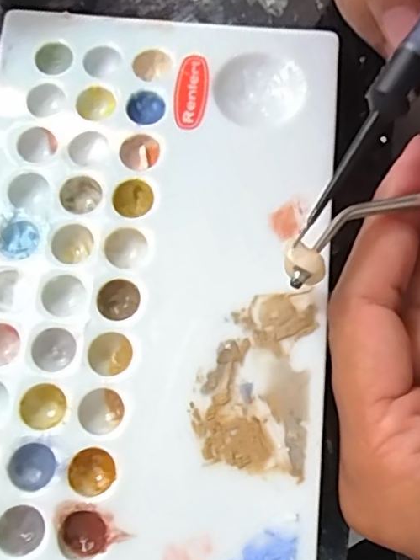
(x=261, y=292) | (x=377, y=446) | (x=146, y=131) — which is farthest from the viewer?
(x=146, y=131)

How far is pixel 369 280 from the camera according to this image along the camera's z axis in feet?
0.395

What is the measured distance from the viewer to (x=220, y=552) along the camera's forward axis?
0.352 feet

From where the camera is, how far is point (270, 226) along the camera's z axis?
0.458 ft

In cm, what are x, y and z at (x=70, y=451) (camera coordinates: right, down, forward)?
(-3.1, 3.9, 11.9)

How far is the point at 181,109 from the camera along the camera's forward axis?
0.155 m

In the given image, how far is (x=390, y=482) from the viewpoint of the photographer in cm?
10.3

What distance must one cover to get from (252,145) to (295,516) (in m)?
0.095

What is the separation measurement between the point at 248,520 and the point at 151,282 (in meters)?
0.061

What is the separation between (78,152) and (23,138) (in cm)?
1.5

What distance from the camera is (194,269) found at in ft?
0.447

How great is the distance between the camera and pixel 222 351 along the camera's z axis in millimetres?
126

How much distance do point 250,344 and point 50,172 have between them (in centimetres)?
7.0

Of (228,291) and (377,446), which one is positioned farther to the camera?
(228,291)

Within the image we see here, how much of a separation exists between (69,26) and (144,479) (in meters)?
0.127

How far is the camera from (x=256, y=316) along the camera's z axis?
0.130 metres

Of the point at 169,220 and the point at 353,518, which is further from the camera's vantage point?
the point at 169,220

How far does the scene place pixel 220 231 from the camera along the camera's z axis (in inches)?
5.52

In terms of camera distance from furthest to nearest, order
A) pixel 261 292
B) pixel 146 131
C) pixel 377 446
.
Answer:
pixel 146 131
pixel 261 292
pixel 377 446

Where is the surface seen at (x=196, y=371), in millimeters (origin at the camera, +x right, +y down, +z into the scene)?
(-3, 22, 125)

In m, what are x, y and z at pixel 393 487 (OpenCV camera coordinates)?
(0.038, 0.043, 0.102)

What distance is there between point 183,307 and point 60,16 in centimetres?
9.3

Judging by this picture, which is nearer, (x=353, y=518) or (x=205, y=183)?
(x=353, y=518)
